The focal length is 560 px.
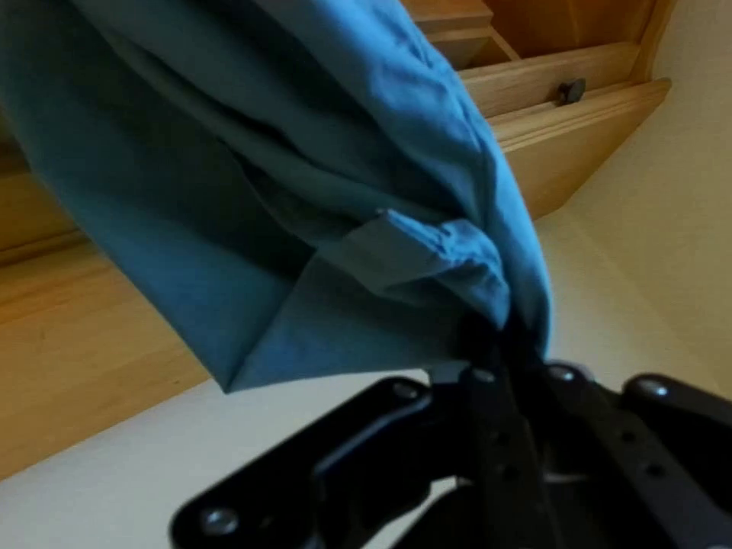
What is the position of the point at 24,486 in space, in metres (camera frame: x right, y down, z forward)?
(-0.256, 0.160, 0.435)

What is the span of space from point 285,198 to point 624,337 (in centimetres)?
68.5

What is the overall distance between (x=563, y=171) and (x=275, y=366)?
55.9cm

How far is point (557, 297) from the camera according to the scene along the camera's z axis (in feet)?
2.377

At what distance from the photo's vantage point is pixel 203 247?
16.9 cm

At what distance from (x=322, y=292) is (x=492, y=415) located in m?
0.075

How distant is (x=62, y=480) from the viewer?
1.457 feet

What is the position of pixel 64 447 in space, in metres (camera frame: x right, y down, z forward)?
(-0.236, 0.136, 0.451)

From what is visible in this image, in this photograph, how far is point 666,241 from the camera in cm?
70.6

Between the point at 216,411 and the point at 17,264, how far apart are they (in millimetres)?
261

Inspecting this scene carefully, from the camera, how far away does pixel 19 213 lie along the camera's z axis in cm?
29.1

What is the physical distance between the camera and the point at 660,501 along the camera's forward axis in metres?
0.078

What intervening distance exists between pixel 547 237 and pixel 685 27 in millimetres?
298

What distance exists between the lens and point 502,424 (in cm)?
10.0

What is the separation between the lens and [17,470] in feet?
1.423

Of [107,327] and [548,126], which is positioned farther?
[548,126]

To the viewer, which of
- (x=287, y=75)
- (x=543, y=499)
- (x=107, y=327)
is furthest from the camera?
(x=107, y=327)

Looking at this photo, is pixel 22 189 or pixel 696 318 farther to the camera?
pixel 696 318

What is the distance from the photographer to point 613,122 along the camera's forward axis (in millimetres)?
592

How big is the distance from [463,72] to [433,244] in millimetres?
376

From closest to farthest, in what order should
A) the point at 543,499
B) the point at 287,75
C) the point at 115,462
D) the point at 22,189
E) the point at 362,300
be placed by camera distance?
the point at 543,499, the point at 287,75, the point at 362,300, the point at 22,189, the point at 115,462

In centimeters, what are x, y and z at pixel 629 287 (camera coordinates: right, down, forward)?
(37.2, 1.8, 77.1)
